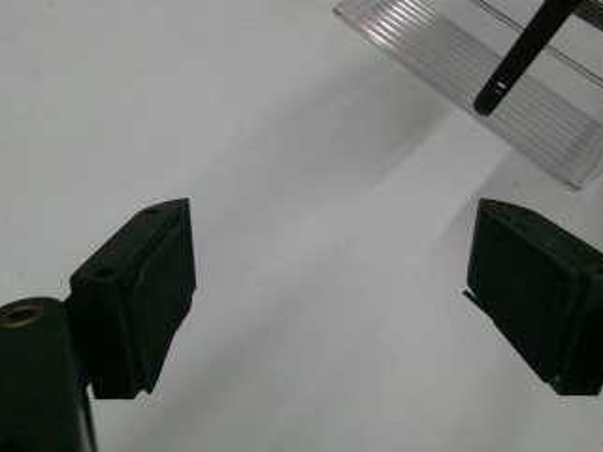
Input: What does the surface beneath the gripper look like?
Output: It is a plain, smooth white surface with some soft grey shadows on it.
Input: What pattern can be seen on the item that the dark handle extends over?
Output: It has a pattern of thin, closely spaced parallel lines.
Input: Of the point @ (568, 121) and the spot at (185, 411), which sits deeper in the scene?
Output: The point @ (568, 121).
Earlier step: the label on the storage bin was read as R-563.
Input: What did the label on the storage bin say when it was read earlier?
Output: The label on the storage bin said R-563.
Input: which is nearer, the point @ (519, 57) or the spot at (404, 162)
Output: The point @ (519, 57).
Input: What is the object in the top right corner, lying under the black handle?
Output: A wire rack
